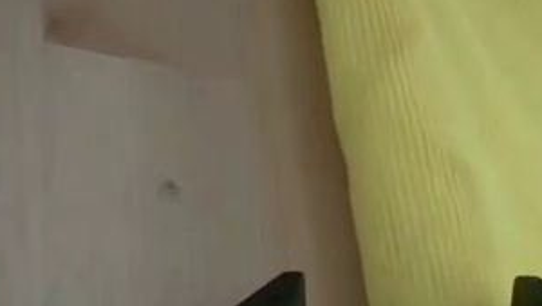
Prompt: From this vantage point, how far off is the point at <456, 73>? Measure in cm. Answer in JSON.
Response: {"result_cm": 14.9}

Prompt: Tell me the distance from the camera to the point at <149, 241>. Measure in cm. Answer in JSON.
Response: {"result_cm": 11.3}

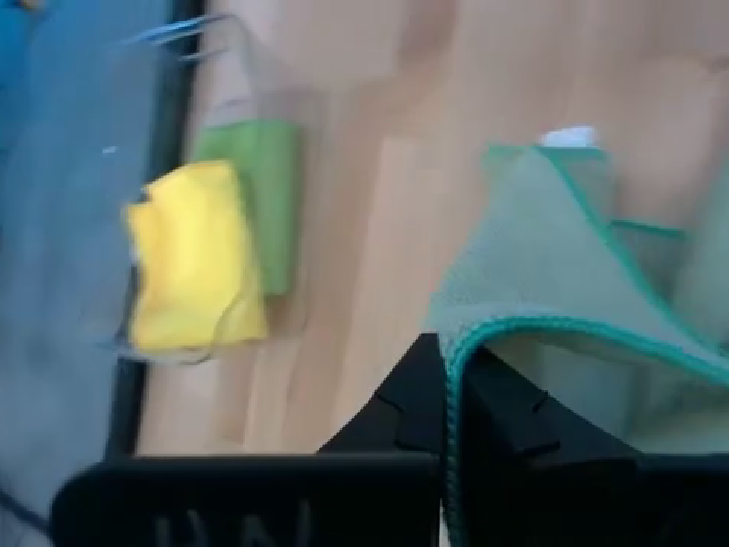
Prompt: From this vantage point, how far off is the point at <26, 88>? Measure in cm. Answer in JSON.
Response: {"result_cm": 252.1}

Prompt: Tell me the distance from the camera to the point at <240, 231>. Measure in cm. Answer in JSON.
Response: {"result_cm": 42.0}

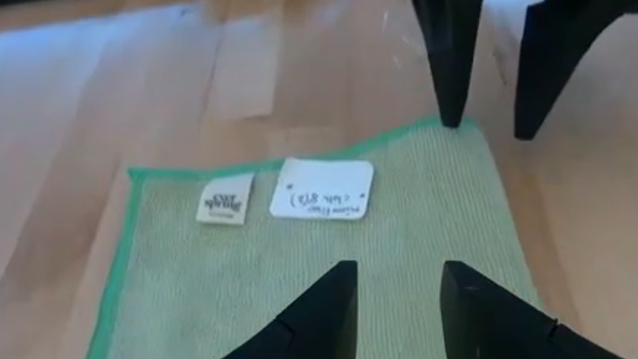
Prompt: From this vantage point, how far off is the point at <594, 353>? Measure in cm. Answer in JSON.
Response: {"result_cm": 6.1}

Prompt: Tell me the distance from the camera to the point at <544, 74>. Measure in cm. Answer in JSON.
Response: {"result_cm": 22.4}

